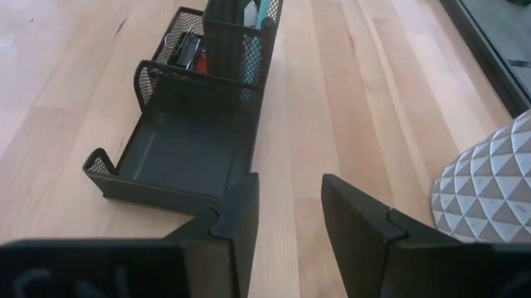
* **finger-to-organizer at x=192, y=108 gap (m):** 0.175
